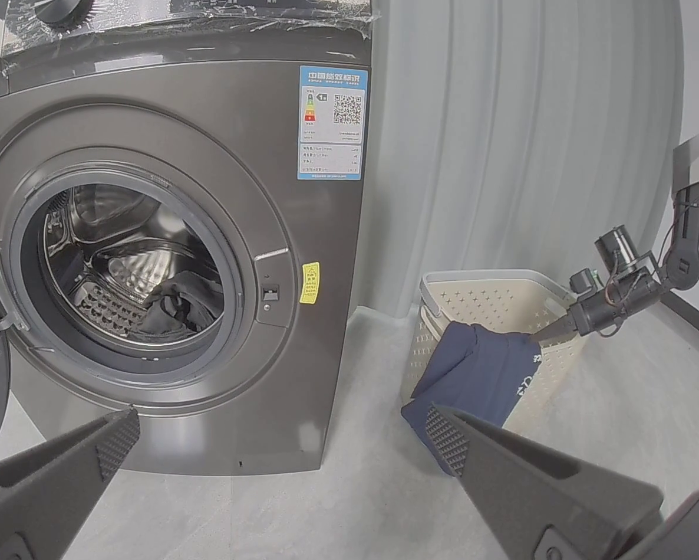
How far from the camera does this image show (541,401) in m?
0.696

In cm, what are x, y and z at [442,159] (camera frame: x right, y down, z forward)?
(31.5, -38.4, 96.0)

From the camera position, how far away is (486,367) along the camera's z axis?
0.496m

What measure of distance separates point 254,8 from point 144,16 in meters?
0.100

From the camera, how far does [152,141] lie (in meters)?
0.240

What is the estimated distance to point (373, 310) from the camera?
1.168 metres

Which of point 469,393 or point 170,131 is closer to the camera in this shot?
point 170,131

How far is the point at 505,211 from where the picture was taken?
3.561 feet

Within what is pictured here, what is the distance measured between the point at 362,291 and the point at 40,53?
105.9 centimetres

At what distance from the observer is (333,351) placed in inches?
16.77

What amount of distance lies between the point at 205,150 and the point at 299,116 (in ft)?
0.321

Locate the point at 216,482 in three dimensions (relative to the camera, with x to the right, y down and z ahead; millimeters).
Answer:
(-256, 436, 538)

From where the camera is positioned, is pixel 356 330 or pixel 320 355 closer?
pixel 320 355

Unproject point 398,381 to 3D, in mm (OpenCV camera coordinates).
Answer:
(148, 293, 887)

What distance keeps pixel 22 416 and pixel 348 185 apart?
0.960m

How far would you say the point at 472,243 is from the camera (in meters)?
1.148

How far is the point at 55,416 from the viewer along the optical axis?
37.1cm

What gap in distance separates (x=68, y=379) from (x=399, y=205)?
95.5 cm

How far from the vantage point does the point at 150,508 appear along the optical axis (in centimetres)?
44.6

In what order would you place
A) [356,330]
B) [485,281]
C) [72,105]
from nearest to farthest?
[72,105], [485,281], [356,330]

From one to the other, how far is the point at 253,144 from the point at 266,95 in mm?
48

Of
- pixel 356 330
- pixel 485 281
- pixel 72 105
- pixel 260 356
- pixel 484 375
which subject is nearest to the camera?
pixel 72 105

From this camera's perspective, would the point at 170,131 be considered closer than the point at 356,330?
Yes
